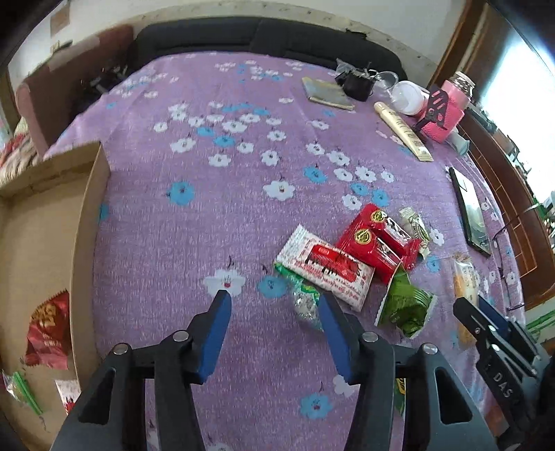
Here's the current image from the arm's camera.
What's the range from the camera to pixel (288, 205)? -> 7.0 in or so.
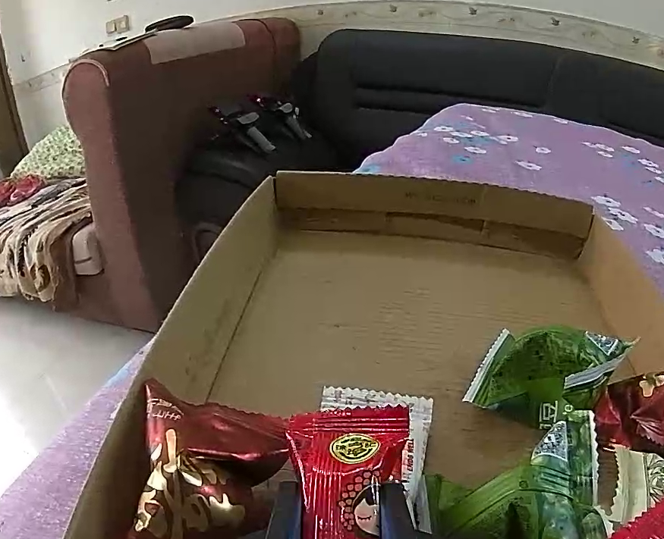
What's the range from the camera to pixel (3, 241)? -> 58.2 in or so.
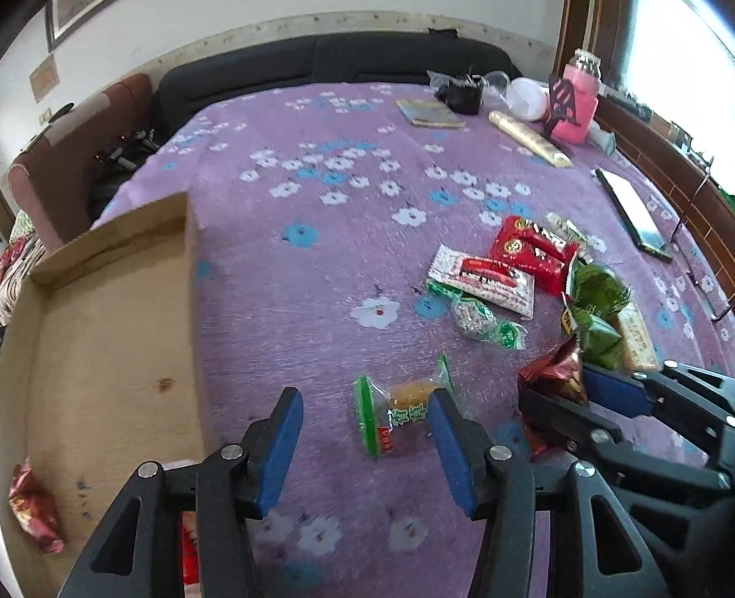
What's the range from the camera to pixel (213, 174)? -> 10.7 in or so.
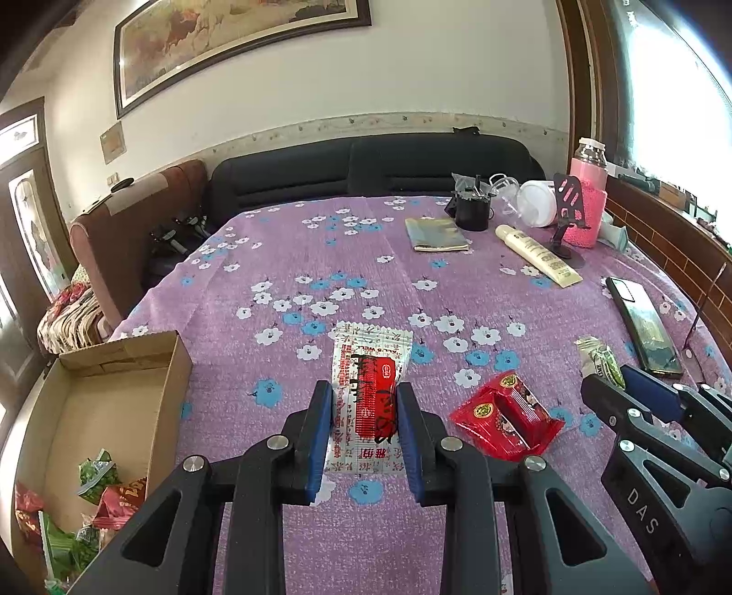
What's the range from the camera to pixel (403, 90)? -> 45.7 in or so.
